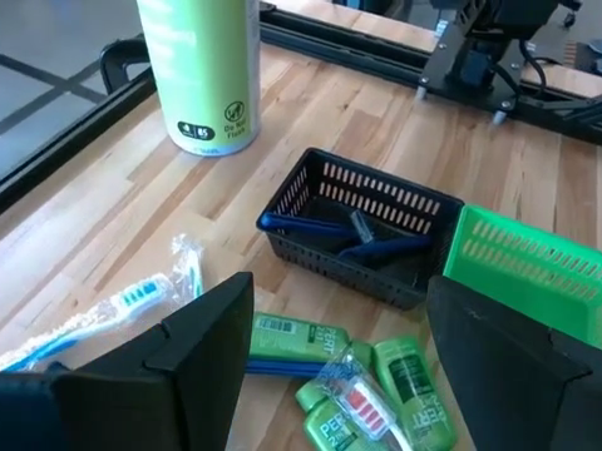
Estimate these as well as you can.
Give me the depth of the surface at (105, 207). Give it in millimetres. 403 mm
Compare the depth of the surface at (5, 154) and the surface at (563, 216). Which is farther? The surface at (5, 154)
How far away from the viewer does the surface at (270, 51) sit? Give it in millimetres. 611 mm
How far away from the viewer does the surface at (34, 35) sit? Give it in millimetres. 2267 mm
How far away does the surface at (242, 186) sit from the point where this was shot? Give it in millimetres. 434 mm
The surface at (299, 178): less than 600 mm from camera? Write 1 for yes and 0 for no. 1
